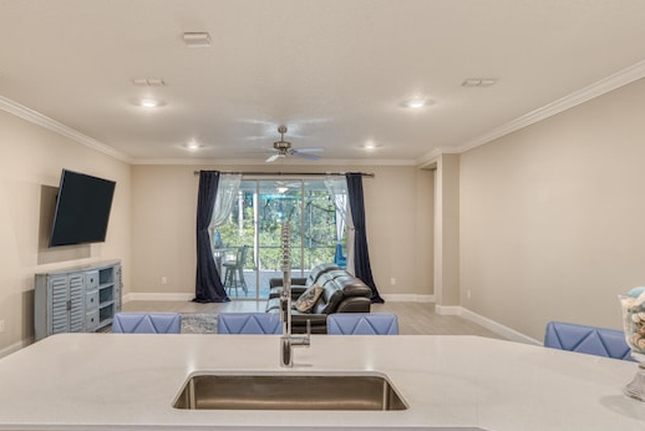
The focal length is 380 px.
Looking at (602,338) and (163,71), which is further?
(163,71)

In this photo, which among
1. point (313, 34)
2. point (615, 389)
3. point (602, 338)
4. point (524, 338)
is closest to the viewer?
point (615, 389)

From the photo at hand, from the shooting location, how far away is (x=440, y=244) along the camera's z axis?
21.0 feet

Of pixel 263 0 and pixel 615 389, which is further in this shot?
pixel 263 0

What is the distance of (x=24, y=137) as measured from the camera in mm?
4033

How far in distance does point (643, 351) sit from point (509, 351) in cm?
64

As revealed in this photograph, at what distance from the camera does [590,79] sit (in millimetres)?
3505

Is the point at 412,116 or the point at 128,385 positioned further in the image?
the point at 412,116

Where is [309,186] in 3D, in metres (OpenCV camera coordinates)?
(-0.26, -0.54, 7.26)

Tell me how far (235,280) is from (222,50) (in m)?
5.10

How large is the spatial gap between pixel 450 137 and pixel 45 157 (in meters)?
5.28

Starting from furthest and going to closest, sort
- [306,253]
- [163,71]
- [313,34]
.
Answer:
[306,253], [163,71], [313,34]

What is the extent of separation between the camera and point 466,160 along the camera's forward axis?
615cm

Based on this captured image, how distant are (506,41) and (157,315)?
2957mm

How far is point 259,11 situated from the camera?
230cm

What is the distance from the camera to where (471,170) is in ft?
19.7

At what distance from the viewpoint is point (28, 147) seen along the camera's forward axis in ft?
13.4

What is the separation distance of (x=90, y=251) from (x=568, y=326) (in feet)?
19.0

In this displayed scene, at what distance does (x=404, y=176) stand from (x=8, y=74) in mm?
5997

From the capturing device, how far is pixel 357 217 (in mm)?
7138

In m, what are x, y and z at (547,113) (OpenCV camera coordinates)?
(2.37, -1.07, 4.33)

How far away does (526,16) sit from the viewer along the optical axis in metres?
2.46

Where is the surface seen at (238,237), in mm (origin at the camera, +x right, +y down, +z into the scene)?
(-1602, 419, 7144)
